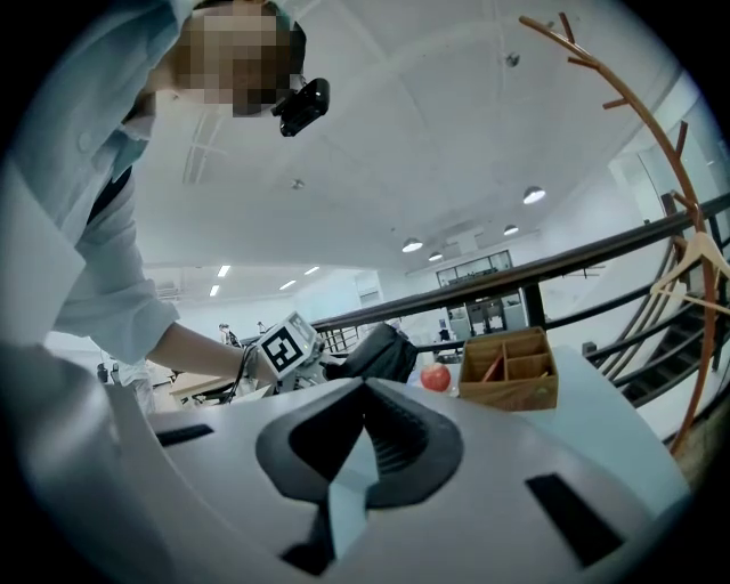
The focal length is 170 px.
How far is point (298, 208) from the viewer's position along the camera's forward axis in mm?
3179

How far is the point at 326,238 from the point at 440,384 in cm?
385.3

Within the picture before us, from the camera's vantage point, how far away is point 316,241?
3569 millimetres

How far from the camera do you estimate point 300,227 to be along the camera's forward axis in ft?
10.707

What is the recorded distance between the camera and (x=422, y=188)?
376.2 cm

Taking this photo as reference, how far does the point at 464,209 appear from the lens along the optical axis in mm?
4875

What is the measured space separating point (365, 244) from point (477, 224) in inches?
162.32

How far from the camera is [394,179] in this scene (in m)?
3.345

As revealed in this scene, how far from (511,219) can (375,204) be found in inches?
190.84

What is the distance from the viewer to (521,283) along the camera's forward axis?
0.470 metres

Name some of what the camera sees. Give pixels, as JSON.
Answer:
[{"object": "umbrella", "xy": [382, 348]}]

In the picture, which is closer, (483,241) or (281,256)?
(281,256)

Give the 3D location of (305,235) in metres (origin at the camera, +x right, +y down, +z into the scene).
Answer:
(-1.298, -1.186, 3.360)

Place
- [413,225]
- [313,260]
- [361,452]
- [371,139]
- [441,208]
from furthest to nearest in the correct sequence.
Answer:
1. [413,225]
2. [441,208]
3. [313,260]
4. [371,139]
5. [361,452]

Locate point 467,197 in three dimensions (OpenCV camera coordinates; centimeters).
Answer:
(293.6, -279.8, 428.9)

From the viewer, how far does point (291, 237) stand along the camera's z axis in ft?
10.272

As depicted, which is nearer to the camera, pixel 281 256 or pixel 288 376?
pixel 288 376

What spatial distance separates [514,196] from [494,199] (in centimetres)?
77.0
